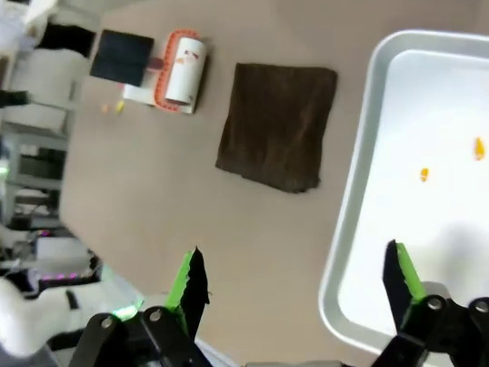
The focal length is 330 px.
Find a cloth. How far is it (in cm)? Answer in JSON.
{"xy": [280, 107], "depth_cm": 43.1}
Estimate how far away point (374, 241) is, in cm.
34.0
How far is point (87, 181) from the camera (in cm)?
75.6
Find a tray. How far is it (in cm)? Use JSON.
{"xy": [442, 91], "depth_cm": 30.7}
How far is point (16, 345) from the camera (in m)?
0.513
